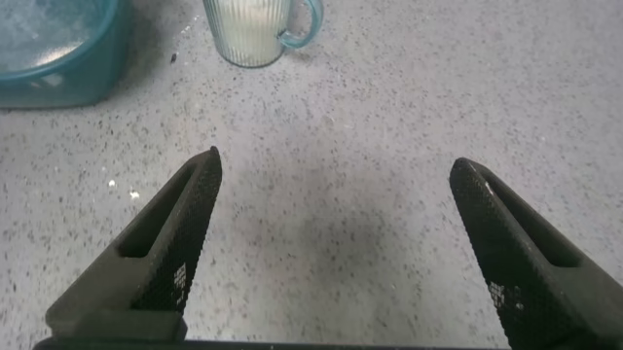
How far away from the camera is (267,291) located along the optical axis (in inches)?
9.43

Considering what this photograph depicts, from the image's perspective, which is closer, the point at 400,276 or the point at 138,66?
the point at 400,276

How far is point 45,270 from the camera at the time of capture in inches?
8.79

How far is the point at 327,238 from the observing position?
0.26 meters

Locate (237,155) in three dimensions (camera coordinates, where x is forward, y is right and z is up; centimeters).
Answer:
(27.4, -6.3, 2.0)

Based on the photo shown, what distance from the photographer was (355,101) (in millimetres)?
311

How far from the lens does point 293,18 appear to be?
0.34 m

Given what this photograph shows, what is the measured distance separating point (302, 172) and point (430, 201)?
11.9cm

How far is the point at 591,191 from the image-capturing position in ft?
1.03

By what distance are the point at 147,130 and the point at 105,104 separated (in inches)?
1.79

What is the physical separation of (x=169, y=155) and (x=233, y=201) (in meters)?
0.07

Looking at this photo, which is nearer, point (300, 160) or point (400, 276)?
point (400, 276)

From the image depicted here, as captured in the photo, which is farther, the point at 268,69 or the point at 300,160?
the point at 268,69

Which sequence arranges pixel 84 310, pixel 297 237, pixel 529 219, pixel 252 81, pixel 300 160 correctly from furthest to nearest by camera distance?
pixel 252 81 > pixel 300 160 > pixel 297 237 > pixel 529 219 > pixel 84 310

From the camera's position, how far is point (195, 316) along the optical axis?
0.23 meters

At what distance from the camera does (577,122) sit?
1.126ft

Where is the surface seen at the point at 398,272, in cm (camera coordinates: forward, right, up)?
(25.8, 7.3, -7.7)

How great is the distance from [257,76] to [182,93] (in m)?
0.07

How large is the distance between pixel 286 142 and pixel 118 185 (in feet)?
0.47

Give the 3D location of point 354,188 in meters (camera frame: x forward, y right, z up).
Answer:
(0.279, 0.040, -0.009)

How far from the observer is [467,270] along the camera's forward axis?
0.876 feet

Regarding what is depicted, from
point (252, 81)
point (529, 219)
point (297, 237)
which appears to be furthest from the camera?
point (252, 81)

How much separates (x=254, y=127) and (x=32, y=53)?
0.676ft
